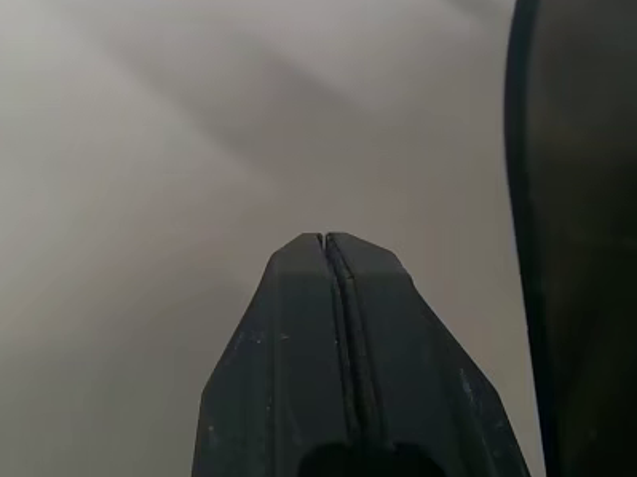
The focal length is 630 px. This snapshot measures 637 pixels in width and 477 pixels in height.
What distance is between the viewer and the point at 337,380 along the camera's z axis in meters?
0.064

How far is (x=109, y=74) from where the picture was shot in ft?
0.468

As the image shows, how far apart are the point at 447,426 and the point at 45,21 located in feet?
0.436

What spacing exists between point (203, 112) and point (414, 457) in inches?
4.11

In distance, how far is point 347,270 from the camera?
77mm

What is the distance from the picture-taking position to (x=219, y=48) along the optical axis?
15.8cm

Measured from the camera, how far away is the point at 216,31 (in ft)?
0.526

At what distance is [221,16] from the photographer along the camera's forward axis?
164 mm

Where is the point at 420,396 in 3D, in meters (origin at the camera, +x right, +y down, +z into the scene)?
(0.010, 0.016, 0.064)

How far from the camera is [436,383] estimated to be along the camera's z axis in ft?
0.215

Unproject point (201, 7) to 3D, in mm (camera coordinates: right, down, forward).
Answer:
(-31, -62, 163)

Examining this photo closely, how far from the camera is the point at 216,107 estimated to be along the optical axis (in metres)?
0.147

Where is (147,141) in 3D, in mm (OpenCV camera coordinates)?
(-38, -22, 136)

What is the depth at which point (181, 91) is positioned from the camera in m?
0.147
